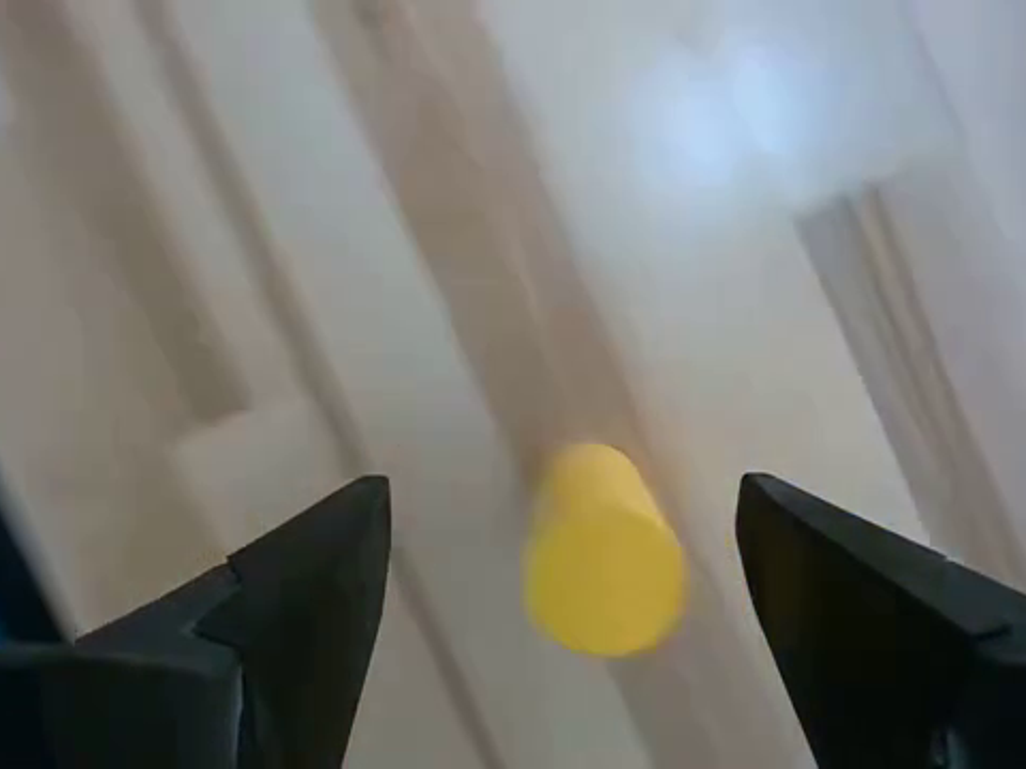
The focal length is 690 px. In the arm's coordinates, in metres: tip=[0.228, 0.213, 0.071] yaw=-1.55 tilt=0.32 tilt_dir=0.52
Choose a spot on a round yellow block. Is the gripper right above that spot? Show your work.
Round yellow block: at (603, 550)
Going straight down, the gripper lands at: (574, 456)
Gap right in the picture: about 0.007 m
Gap up in the picture: about -0.010 m
Picture right, in the arm's axes = (cos(yaw), sin(yaw)) = (cos(-1.55), sin(-1.55)) = (0.021, -1.000)
Picture up, in the arm's axes = (-sin(yaw), cos(yaw)) = (1.000, 0.021)
Move = gap right * picture right + gap up * picture up = 0.007 * (0.021, -1.000) + (-0.010) * (1.000, 0.021) = (-0.010, -0.007) m
Goal = tip + move = (0.228, 0.213) + (-0.010, -0.007) = (0.218, 0.206) m
Distance to move = sqrt((-0.010)^2 + (-0.007)^2) = 0.012 m
Lined up (within 0.02 m)? 0.012 < 0.02, so yes
